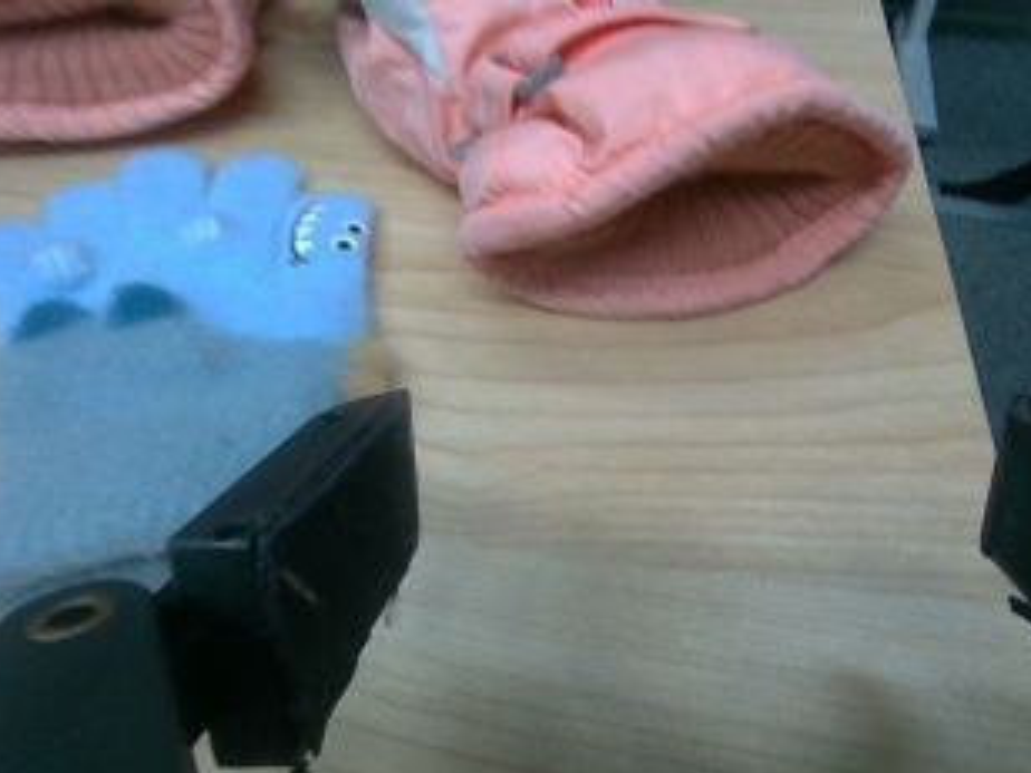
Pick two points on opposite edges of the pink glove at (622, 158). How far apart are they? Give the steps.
Physical size: about 12.2 cm
Opposite edges: (416, 158), (912, 158)
Apparent size = 912 - 416 = 496 px
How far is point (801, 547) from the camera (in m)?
0.13
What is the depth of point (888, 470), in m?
0.14
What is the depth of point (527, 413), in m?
0.15
